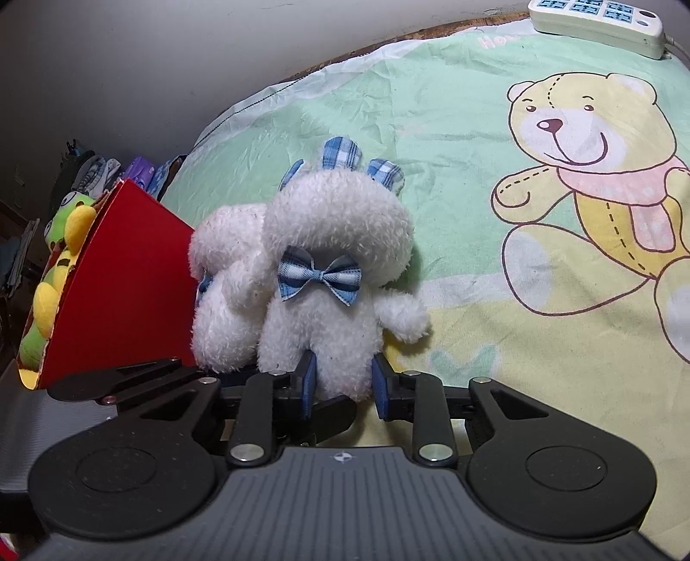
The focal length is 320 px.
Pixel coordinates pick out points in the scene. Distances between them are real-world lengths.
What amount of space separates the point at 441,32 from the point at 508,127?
263 millimetres

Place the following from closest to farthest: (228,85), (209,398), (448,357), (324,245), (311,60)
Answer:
(209,398)
(324,245)
(448,357)
(311,60)
(228,85)

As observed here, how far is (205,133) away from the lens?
20.99 inches

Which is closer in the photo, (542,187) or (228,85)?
(542,187)

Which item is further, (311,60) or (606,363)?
(311,60)

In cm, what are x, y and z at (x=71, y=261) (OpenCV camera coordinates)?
(-20.3, -1.4, 17.4)

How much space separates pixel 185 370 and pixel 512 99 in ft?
1.031

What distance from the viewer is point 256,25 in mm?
404

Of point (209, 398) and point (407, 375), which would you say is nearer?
point (209, 398)

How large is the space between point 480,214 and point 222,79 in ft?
1.946

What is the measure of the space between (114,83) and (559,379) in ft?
3.055

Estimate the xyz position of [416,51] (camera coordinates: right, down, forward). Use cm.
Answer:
(8.5, -27.1, 30.4)

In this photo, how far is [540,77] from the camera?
0.208 metres

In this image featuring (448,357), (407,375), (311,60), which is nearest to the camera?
(407,375)

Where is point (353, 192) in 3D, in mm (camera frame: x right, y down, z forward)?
(4, -38, 134)

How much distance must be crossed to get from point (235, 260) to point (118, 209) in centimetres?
9.7

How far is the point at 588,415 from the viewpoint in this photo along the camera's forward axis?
0.350 ft

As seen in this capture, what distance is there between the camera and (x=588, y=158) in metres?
0.158

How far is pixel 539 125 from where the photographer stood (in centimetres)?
19.0

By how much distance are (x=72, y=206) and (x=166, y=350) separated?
497 millimetres

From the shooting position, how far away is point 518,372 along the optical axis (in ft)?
0.442

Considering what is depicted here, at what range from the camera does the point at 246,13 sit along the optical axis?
0.381 metres

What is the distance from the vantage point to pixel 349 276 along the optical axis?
5.32 inches
